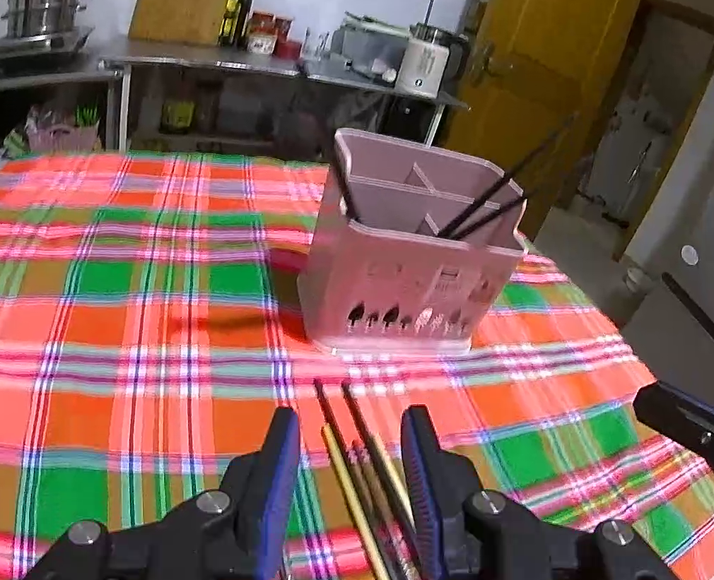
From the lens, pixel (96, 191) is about 41.8 cm away.
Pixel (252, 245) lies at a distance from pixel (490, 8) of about 143.4 cm.
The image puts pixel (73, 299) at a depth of 28.2 cm.
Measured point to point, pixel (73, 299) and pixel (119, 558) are 28.4 cm apart.
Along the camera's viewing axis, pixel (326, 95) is 153.6 cm out.
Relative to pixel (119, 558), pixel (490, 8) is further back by 121.2 cm.
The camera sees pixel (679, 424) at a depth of 13.6 cm.
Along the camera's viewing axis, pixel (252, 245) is 39.4 cm out.
